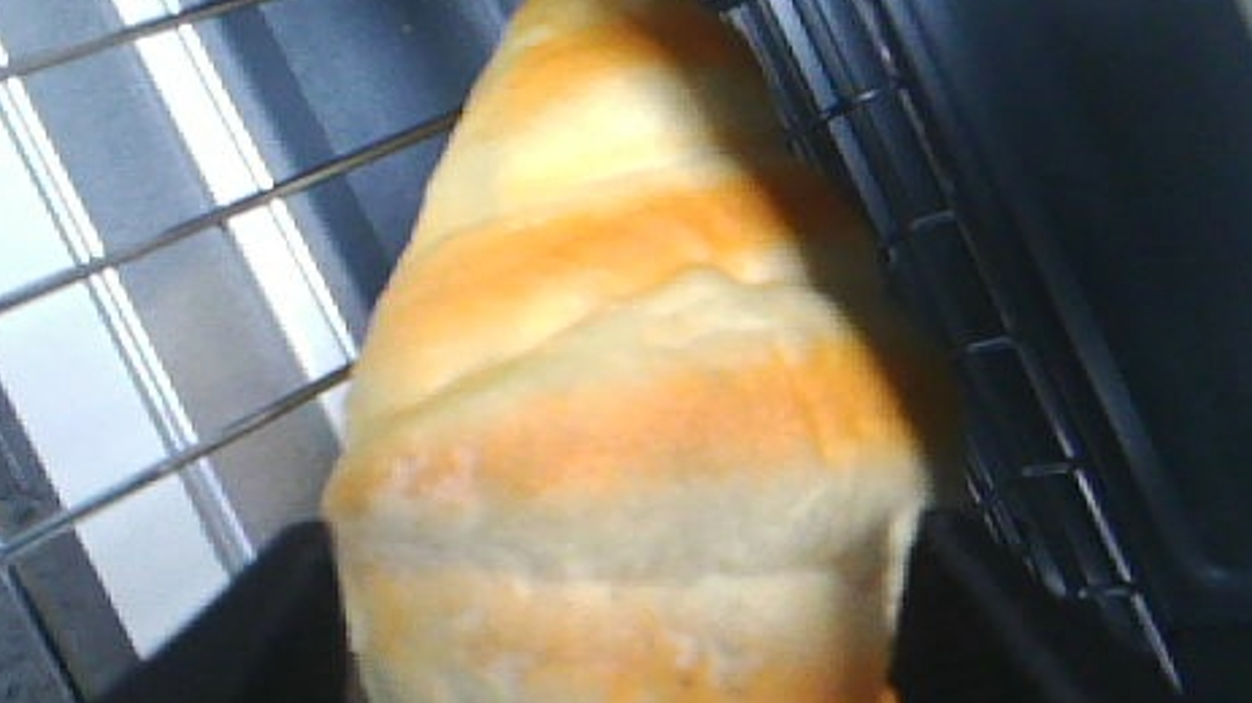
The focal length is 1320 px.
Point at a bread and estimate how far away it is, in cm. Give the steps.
Location: (647, 439)
Opposite edges: (350, 418), (946, 456)
Apparent size = √((946 - 350)² + (456 - 418)²) = 597 px
True size ≈ 6.3 cm
Depth = focal length × true size / apparent size = 1320 × 6.3 / 597 = 13.9 cm
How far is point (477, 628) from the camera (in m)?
0.13
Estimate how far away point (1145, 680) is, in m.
0.09
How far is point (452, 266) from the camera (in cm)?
14.4
